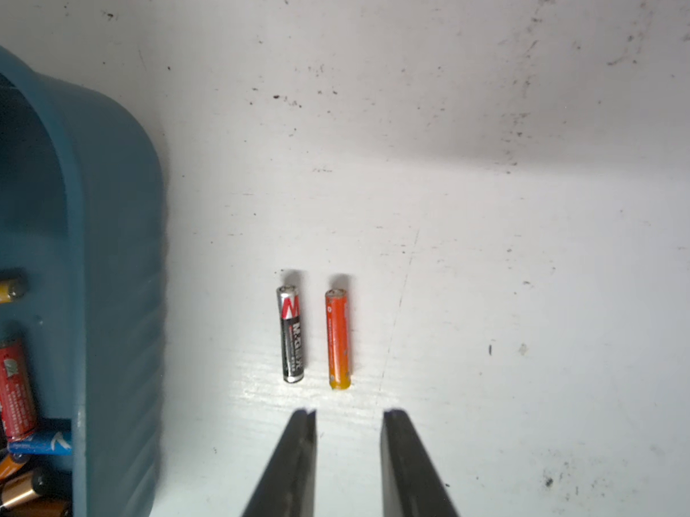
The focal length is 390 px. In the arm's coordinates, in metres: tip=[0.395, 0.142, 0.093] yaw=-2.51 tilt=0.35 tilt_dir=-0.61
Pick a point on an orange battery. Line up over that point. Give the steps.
Orange battery: at (335, 296)
Spot straight below the gripper: (362, 304)
Error right in the image ≈ -0.012 m
Error up in the image ≈ 0.006 m
Image right, in the arm's axes = (cos(yaw), sin(yaw)) = (cos(-2.51), sin(-2.51)) = (-0.807, -0.590)
Image up, in the arm's axes = (-sin(yaw), cos(yaw)) = (0.590, -0.807)
Move = error right × image right + error up × image up = -0.012 × (-0.807, -0.590) + 0.006 × (0.590, -0.807) = (0.013, 0.002) m
Target = tip + move = (0.395, 0.142) + (0.013, 0.002) = (0.408, 0.144) m
Distance to move = √(0.013² + 0.002²) = 0.013 m
Lined up before the move (within 0.02 m)? 0.013 < 0.02, so yes
